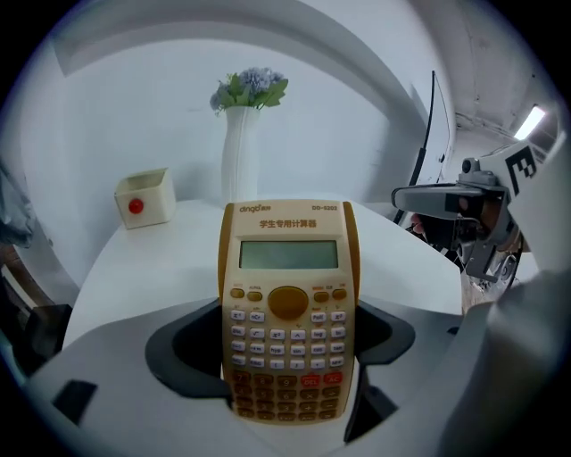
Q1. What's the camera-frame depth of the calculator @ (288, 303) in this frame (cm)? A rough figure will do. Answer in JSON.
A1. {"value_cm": 6}

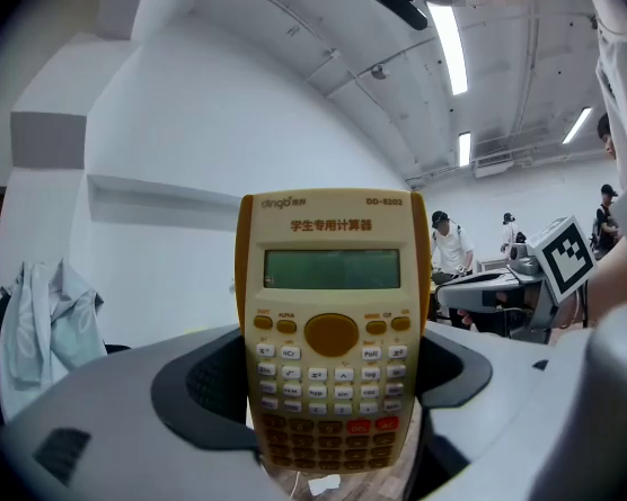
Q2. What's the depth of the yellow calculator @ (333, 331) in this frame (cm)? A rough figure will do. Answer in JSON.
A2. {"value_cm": 6}

